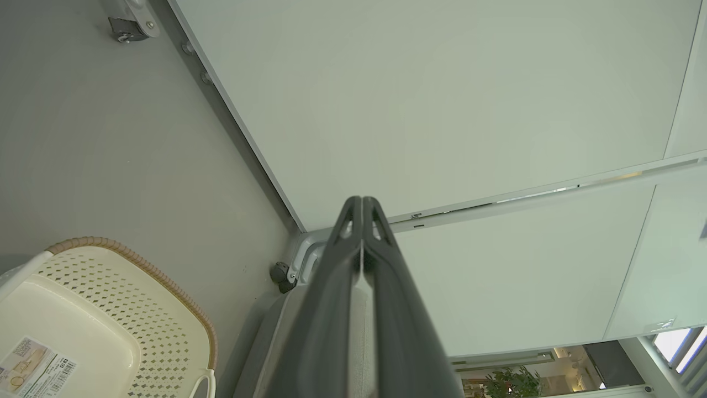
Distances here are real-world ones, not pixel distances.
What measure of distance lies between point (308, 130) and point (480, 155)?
0.499 meters

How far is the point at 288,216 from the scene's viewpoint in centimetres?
105.6

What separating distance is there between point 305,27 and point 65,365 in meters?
0.749

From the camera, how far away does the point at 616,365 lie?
364.8 centimetres

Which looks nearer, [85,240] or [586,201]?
[85,240]

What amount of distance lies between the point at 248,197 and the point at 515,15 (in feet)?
2.752

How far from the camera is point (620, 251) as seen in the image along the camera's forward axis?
94.4 cm

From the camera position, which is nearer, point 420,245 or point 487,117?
point 487,117

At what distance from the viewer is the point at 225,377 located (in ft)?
2.030

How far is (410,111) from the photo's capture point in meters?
0.723

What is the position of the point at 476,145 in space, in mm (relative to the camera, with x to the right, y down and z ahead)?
(347, -129, 763)

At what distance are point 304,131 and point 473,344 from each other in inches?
52.96

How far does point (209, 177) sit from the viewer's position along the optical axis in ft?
2.347

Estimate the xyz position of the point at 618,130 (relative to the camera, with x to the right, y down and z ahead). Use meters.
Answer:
(0.711, -0.163, 0.699)

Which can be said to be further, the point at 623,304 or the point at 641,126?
the point at 623,304

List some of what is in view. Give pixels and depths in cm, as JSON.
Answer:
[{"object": "partition", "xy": [442, 110], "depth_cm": 71.3}, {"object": "potted plant", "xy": [511, 381], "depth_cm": 409.9}]

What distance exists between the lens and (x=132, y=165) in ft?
1.731

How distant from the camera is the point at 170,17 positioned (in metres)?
0.689
